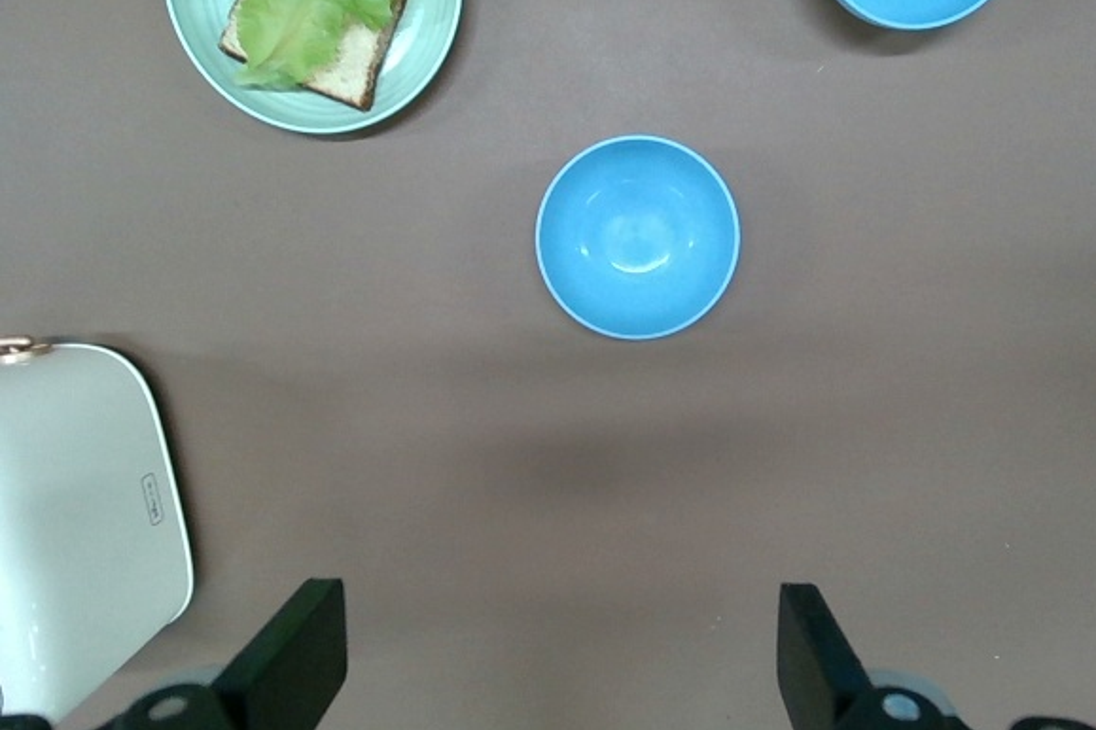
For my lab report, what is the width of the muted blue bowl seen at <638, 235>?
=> roughly 0.139 metres
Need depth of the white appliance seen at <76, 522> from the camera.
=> roughly 0.454 metres
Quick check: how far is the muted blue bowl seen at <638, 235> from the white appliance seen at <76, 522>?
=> roughly 0.407 metres
